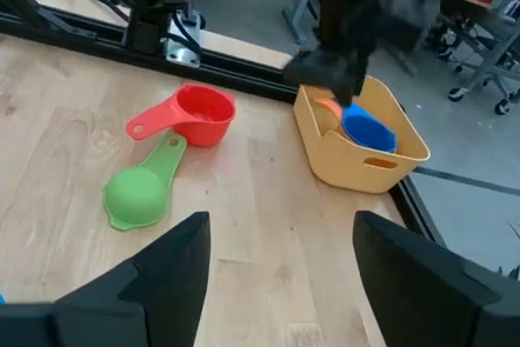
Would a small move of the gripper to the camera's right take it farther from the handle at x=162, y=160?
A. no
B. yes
B. yes
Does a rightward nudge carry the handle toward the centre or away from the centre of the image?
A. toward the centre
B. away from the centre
A. toward the centre
